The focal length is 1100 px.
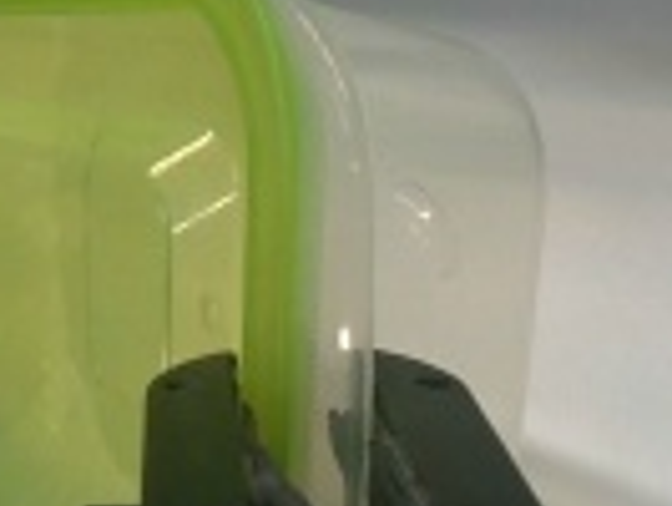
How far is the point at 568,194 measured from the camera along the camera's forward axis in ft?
0.778

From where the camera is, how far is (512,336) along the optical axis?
22.2 centimetres

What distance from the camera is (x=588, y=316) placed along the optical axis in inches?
8.59

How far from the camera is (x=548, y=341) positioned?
0.220 m

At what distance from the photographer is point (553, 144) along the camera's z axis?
0.247m

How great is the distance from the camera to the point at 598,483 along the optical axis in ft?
0.649

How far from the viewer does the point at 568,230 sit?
0.232 meters

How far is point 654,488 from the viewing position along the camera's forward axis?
19.1cm

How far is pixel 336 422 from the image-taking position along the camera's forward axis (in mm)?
92
